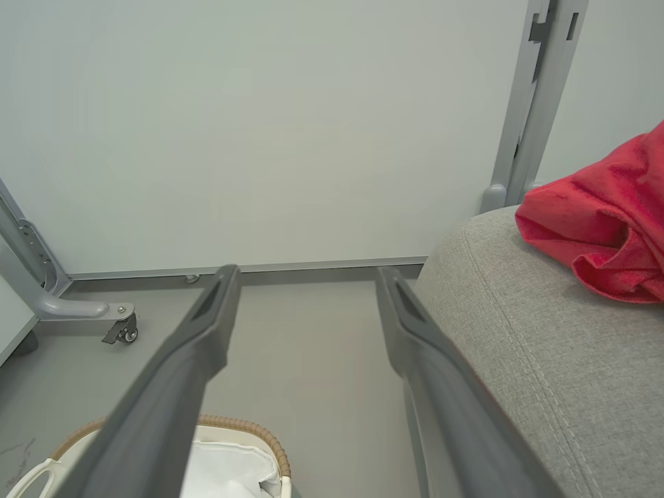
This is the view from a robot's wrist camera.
- Distance of the seat at [579, 387] from the lens?
- 21.9cm.
- Find the depth of the spot at [496, 50].
- 52.4cm.
- Need depth of the spot at [280, 458] from the camera.
- 35.7cm.
- Less than 40cm between the lens and the spot at [202, 117]? Reply YES or NO.
- NO.
- Estimate depth: the spot at [627, 377].
- 21.3cm.
- The spot at [304, 180] is less than 30cm from camera, true? Reply YES or NO.
- NO.
- which is nearer, the spot at [296, 33] or the spot at [268, 328]
- The spot at [296, 33].
